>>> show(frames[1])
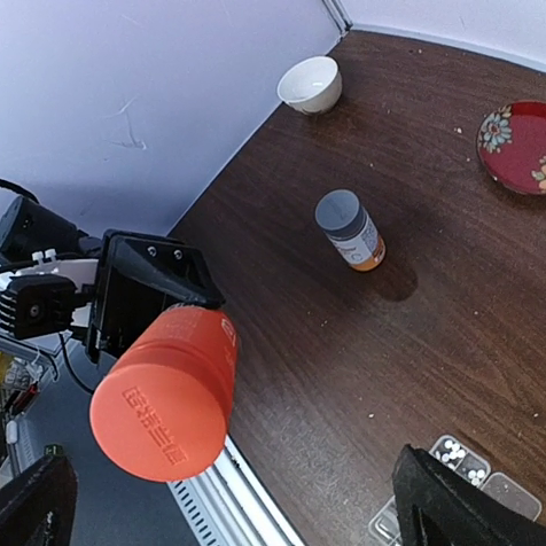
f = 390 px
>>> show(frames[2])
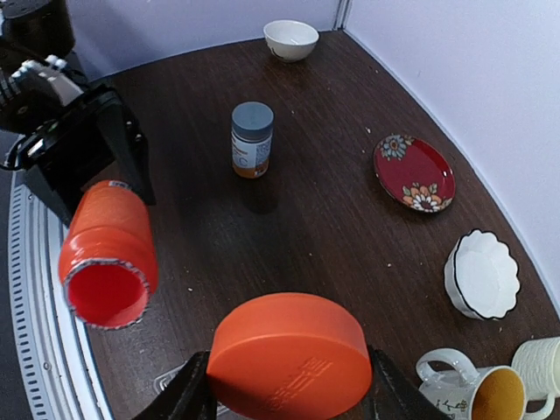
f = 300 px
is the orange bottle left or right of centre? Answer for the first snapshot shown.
left
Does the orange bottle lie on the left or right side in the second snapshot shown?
left
